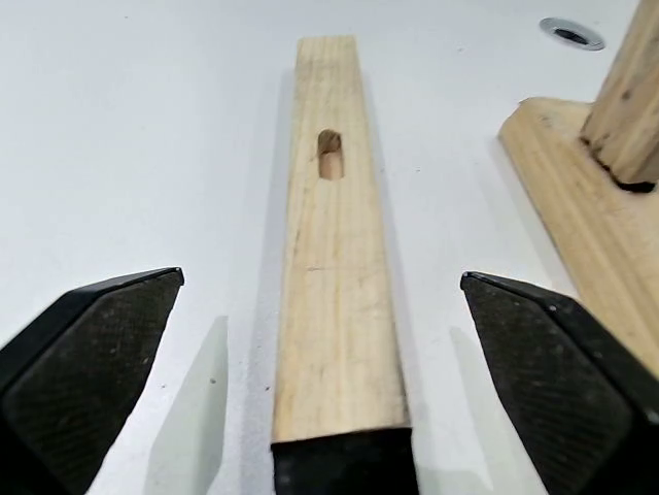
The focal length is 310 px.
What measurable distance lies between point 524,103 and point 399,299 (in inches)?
5.15

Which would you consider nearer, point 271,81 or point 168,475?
point 168,475

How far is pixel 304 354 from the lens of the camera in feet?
0.288

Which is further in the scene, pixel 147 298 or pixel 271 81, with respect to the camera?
pixel 271 81

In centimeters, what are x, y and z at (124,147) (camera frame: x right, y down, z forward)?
(-10.3, -5.8, 15.7)

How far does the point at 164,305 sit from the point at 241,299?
0.120ft

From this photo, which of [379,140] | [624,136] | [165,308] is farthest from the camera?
[379,140]

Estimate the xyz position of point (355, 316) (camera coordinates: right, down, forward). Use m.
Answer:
(0.008, 0.016, 0.094)

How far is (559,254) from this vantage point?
0.144 meters

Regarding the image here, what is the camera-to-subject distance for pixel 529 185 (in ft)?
0.522

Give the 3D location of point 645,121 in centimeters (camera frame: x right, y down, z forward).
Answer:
(12.3, -5.5, 11.9)

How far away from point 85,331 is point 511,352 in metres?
0.092

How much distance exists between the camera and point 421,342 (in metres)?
0.118

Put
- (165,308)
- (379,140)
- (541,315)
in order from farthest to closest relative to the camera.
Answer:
(379,140) → (165,308) → (541,315)

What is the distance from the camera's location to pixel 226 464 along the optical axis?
0.094 metres

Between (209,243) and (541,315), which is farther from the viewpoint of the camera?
(209,243)

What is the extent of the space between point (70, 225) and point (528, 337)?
171 mm

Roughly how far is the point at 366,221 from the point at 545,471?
8.4 cm

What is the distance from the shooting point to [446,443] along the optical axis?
3.98 inches

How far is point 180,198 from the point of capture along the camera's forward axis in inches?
5.67

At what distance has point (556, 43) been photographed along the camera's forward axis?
256mm

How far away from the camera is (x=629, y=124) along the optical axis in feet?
0.410

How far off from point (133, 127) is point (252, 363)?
0.466 ft
